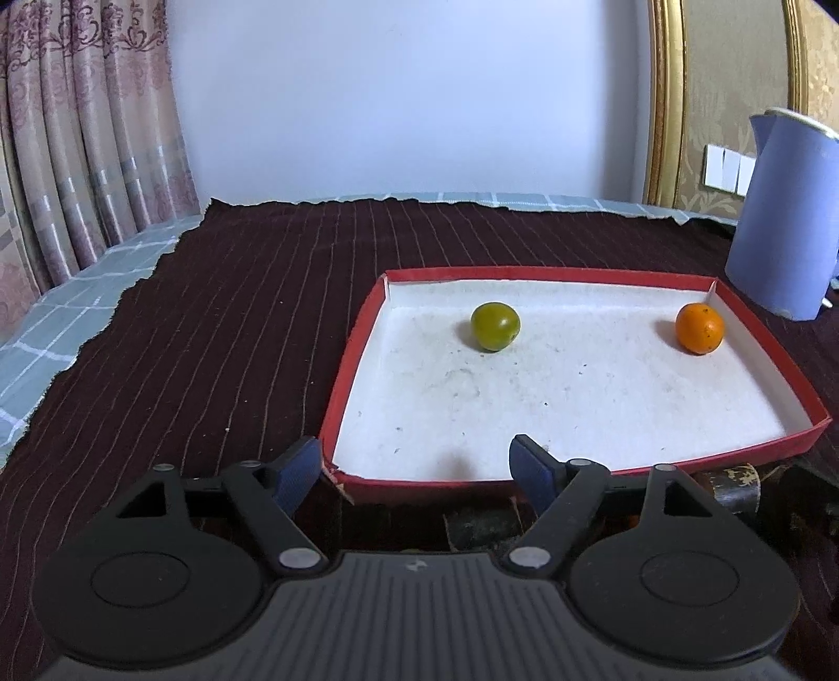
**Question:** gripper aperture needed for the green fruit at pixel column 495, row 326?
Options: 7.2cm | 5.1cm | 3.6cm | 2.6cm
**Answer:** 3.6cm

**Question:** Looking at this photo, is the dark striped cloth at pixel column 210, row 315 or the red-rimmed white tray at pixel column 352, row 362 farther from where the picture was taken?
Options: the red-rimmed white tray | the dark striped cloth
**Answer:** the dark striped cloth

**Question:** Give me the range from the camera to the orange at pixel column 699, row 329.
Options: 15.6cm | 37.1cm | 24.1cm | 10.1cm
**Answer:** 24.1cm

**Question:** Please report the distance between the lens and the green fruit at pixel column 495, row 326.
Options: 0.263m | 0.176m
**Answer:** 0.263m

